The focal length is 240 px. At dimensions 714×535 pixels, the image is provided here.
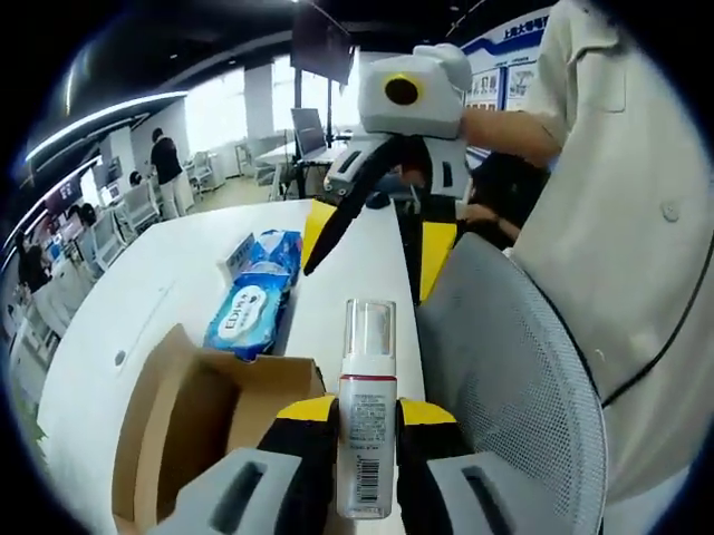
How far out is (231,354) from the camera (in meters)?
0.214

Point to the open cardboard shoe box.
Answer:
(184, 429)

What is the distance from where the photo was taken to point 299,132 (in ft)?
2.563

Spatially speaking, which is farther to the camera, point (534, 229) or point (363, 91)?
point (534, 229)

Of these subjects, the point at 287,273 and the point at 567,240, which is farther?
the point at 287,273

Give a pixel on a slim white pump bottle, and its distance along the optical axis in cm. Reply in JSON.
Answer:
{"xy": [367, 418], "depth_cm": 9.3}

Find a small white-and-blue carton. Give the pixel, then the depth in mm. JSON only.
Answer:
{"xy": [237, 259], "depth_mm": 427}

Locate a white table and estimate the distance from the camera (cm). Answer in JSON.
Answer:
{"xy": [166, 290], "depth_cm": 42.0}

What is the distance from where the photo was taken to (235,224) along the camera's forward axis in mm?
647

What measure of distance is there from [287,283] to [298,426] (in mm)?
342

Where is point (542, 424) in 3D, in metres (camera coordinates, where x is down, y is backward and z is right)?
(0.130, -0.153, 0.169)

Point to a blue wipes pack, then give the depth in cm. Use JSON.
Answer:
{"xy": [248, 314], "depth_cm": 32.0}

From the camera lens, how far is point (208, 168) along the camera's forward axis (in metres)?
3.202

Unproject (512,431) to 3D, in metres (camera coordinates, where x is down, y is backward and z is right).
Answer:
(0.151, -0.182, 0.154)

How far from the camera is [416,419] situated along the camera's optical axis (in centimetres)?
8.4

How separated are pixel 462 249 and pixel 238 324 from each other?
350 mm

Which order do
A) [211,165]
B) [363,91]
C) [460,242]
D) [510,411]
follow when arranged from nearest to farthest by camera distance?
[363,91] < [510,411] < [460,242] < [211,165]

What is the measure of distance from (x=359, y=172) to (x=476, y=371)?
0.849 ft

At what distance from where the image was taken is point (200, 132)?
2.937 meters

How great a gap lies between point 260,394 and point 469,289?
0.318 meters

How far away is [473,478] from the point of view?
0.159 feet

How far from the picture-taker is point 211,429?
0.206 meters
